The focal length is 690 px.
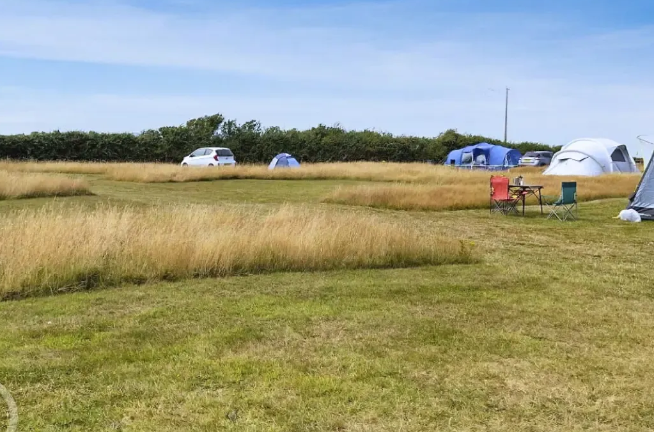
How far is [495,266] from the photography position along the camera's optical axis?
8.55 metres

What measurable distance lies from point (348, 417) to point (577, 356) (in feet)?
6.60

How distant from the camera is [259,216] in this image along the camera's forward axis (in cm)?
1026

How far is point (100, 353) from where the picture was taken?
4794 mm

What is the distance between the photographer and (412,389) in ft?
13.8

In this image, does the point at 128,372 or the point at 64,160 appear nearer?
the point at 128,372

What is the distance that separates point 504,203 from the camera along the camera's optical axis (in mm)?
15631

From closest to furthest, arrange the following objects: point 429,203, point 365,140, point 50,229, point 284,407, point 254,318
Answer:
point 284,407, point 254,318, point 50,229, point 429,203, point 365,140

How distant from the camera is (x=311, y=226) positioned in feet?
28.6

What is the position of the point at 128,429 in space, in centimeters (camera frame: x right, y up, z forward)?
(-101, -109, 359)

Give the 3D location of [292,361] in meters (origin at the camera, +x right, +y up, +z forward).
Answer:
(-0.23, -0.98, 4.70)

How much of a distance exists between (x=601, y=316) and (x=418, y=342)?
1.93 metres

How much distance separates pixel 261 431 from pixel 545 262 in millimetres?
6192

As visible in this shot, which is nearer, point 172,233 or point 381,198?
point 172,233

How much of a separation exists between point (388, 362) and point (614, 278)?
170 inches

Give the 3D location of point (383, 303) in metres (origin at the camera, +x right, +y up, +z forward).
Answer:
(0.53, -0.81, 6.44)

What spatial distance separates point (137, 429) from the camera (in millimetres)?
3585

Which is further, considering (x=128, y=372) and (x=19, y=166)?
(x=19, y=166)

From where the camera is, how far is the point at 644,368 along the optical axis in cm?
466

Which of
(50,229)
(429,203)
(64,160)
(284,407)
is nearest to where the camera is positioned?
(284,407)

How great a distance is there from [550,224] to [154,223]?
26.4ft

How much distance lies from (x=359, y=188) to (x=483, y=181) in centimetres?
642

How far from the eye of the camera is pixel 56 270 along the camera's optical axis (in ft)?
22.7
